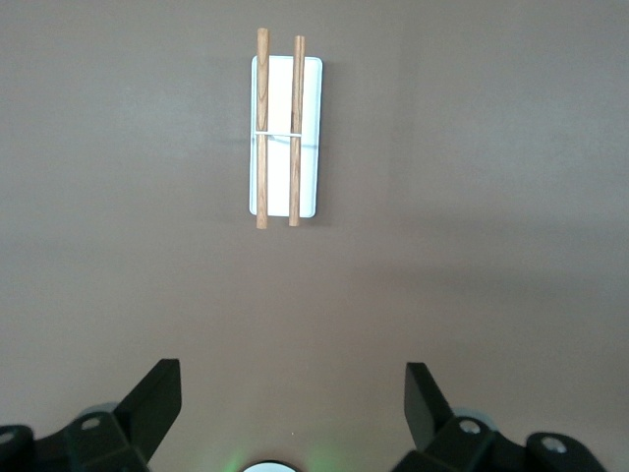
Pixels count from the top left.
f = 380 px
Estimate the distance between the camera and the point at [407, 111].
A. 57.9cm B. 31.7cm
A
Let me know the depth of the point at [447, 168].
A. 114.4cm B. 220.9cm C. 59.3cm D. 426.4cm
C
Is the point at [146, 19] at less than 100cm from the camera?
A. Yes B. No
A
How far does the camera sit from the point at [250, 337]?
A. 143.1cm B. 30.1cm C. 65.7cm D. 13.8cm
C
Would you say the point at [611, 250] lies more than 96cm from where the camera is?
A. Yes B. No
B
If you stretched a string from the point at [611, 250] straight to the point at [434, 326], how long would it be?
A. 15.8cm B. 59.4cm C. 30.6cm D. 8.1cm
C
Depth estimate for the point at [236, 143], please.
A. 31.9cm B. 59.7cm C. 111.5cm D. 208.4cm
B
